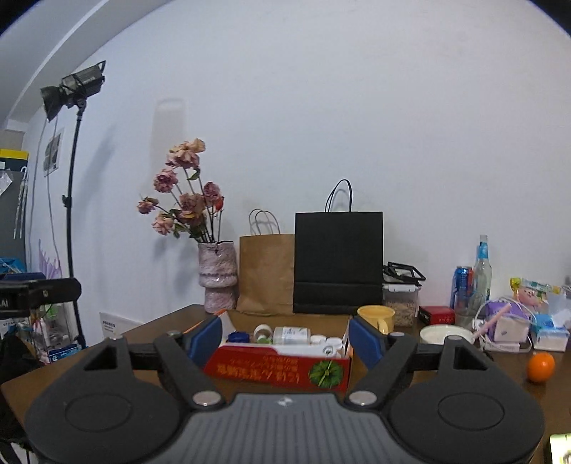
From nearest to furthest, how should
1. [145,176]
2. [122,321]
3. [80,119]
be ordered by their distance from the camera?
[80,119], [145,176], [122,321]

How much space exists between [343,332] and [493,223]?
0.610m

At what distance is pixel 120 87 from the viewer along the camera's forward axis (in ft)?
3.598

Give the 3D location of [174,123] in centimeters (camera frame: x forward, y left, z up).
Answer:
(98.8, 49.3, 59.0)

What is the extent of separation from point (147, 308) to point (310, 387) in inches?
39.30

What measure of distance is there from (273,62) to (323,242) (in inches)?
28.99

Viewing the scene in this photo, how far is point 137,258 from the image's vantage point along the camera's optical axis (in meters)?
1.114

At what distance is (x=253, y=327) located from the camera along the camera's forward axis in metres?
0.674

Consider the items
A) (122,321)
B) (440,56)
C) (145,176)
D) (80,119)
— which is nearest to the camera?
(440,56)

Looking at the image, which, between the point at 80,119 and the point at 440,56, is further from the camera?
the point at 80,119

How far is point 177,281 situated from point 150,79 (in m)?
1.062

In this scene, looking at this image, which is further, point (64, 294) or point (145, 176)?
point (145, 176)

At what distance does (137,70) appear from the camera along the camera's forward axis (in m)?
1.048

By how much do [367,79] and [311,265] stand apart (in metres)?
0.673

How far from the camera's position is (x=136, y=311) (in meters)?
1.155

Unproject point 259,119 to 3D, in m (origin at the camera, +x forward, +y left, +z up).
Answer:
(0.871, 0.097, 0.500)

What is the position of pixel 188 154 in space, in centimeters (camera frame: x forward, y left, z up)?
(62.1, 25.6, 26.7)

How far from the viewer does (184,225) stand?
855 mm

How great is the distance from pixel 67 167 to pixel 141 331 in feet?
5.062

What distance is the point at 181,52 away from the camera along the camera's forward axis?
0.952m

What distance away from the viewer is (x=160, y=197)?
1026mm

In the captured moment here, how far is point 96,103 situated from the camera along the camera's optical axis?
1173mm

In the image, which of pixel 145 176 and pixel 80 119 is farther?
pixel 145 176
